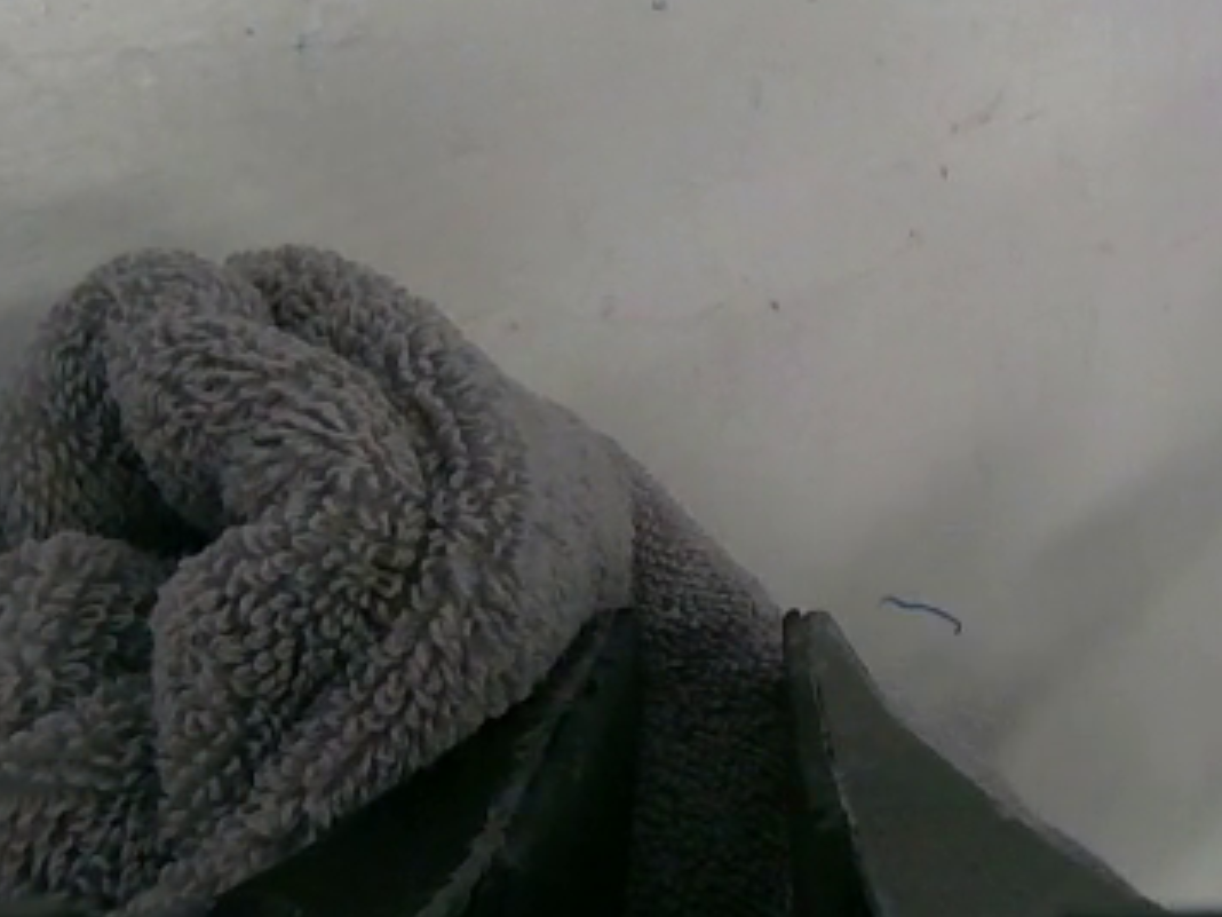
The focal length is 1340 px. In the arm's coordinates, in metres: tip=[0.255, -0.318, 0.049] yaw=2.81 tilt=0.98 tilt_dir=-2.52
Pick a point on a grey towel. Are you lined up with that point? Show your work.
Grey towel: at (94, 643)
Where the gripper would land, going straight down: (508, 570)
Offset right in the picture: about -0.063 m
Offset up in the picture: about 0.010 m (measured parallel to the ground, though from here the point appears below the landing spot)
Picture right, in the arm's axes = (cos(yaw), sin(yaw)) = (cos(2.81), sin(2.81)) = (-0.946, 0.326)
Picture up, in the arm's axes = (-sin(yaw), cos(yaw)) = (-0.326, -0.946)
Move = offset right * picture right + offset up * picture up = -0.063 * (-0.946, 0.326) + 0.010 * (-0.326, -0.946) = (0.056, -0.030) m
New position = tip + move = (0.255, -0.318) + (0.056, -0.030) = (0.311, -0.348) m
Length of the move = sqrt(0.056^2 + (-0.030)^2) = 0.064 m
Lined up (within 0.02 m)? 0.064 >= 0.02, so no
